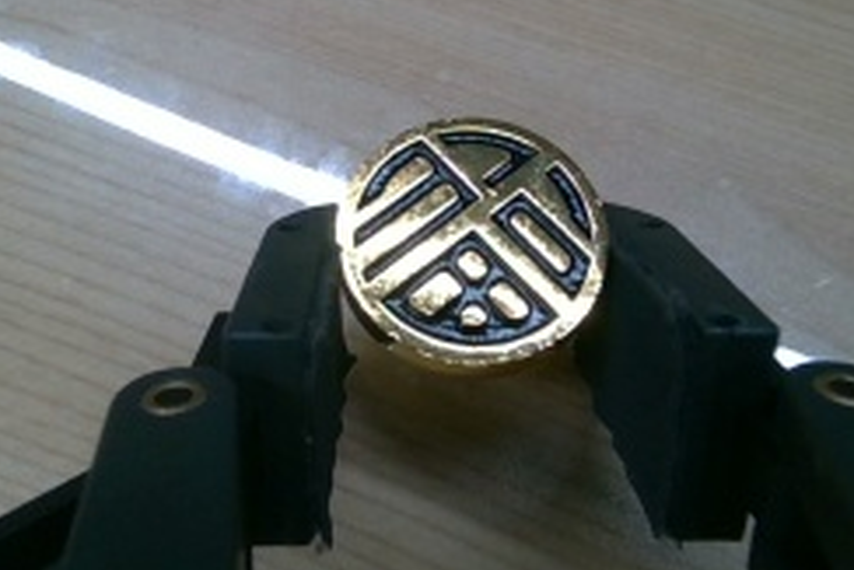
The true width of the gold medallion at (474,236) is 3.0 cm.
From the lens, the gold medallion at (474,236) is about 8.7 cm away.
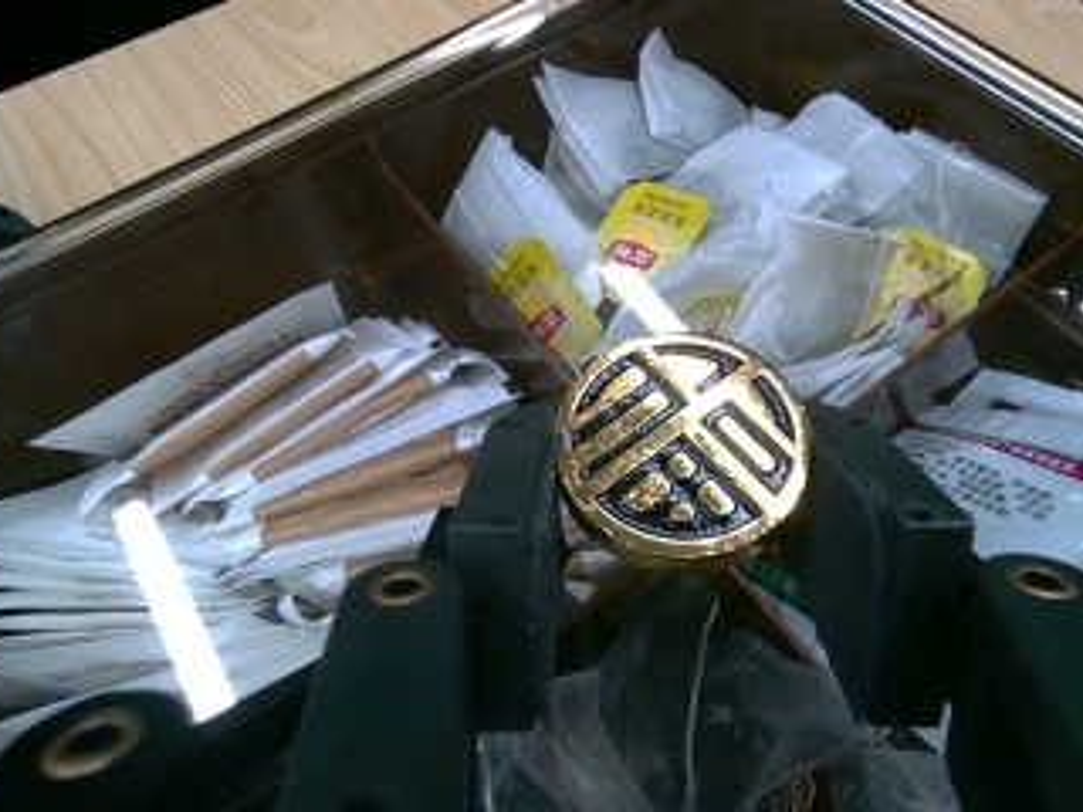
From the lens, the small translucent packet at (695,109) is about 20.3 cm away.
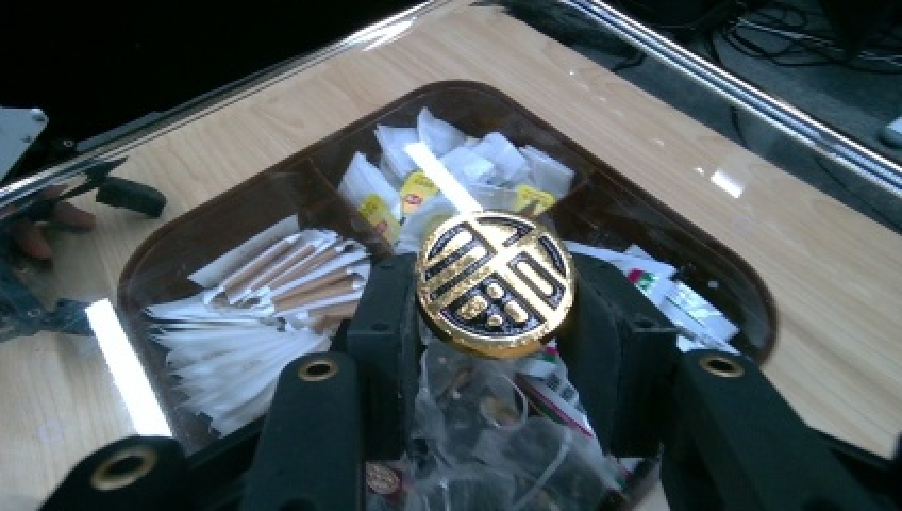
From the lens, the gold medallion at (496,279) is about 8.8 cm away.
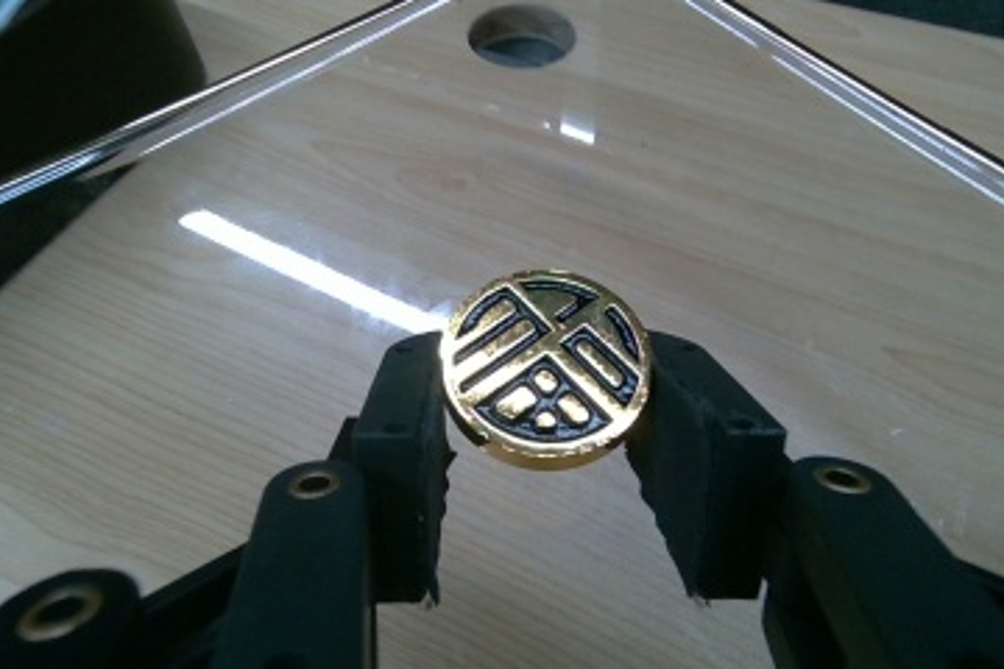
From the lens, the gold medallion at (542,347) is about 9.0 cm away.
